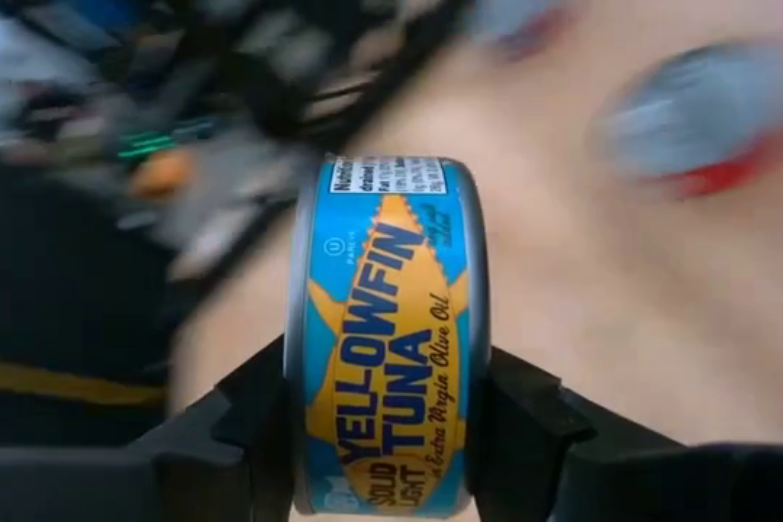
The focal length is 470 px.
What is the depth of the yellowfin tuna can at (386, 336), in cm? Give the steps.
True span ≈ 3.3 cm
Edge pixels: (288, 333), (488, 340)
Span in the image = √((488 - 288)² + (340 - 333)²) = 200 px
Distance = focal length × true span / span in the image = 470 × 3.3 / 200 = 7.8 cm
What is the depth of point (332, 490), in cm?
8.2
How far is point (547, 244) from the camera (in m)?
0.330
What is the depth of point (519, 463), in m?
0.072
